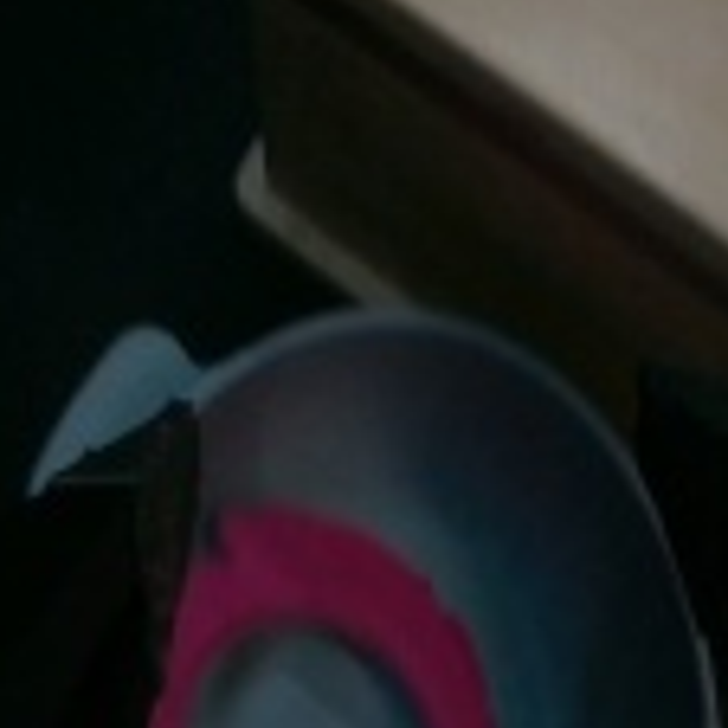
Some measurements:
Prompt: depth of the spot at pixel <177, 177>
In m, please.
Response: Roughly 0.306 meters

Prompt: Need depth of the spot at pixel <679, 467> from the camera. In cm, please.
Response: Roughly 13.1 centimeters

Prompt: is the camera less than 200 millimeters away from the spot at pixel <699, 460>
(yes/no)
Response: Yes

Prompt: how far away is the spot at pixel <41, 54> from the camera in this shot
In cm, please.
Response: Roughly 31.7 centimeters

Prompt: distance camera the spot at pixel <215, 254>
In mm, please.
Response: Roughly 300 millimeters

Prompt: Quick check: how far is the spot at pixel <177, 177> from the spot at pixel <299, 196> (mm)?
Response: Roughly 45 millimeters

